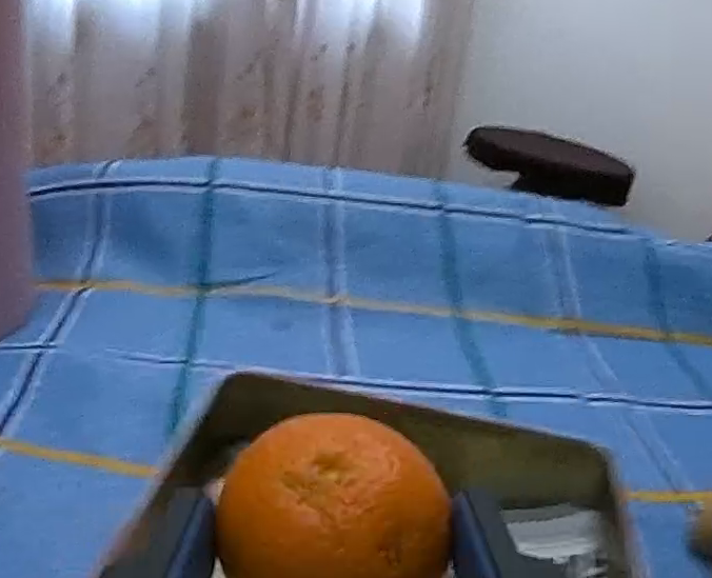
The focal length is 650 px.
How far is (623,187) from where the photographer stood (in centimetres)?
201.2

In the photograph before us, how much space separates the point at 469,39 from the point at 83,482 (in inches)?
102.02

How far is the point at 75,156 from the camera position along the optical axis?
3.722ft

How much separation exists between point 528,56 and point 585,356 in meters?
2.35

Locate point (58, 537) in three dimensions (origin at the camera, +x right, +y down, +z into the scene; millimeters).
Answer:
(-103, 85, 194)

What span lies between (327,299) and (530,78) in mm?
2359

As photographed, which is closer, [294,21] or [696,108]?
[294,21]

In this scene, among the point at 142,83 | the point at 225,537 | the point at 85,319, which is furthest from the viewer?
the point at 142,83

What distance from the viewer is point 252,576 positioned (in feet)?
0.34

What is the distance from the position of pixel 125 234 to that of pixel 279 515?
329 mm

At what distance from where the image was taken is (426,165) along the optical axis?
96.50 inches

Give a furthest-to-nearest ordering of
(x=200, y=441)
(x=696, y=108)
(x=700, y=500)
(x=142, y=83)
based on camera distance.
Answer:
(x=696, y=108) > (x=142, y=83) > (x=700, y=500) > (x=200, y=441)

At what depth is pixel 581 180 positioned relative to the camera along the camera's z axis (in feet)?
6.59

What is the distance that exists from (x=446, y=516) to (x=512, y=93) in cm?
261.0

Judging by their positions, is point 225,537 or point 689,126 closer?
point 225,537

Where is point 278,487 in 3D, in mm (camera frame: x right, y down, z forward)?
(-13, 35, 108)

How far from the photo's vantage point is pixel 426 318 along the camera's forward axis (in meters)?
0.38

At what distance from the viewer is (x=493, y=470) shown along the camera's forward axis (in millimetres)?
233

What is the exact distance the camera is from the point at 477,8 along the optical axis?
2.44 metres

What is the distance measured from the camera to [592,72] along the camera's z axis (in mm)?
2348

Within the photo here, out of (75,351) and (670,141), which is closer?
(75,351)

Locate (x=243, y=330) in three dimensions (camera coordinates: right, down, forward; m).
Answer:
(-0.061, 0.022, 0.349)

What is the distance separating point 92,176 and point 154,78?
2.803 feet
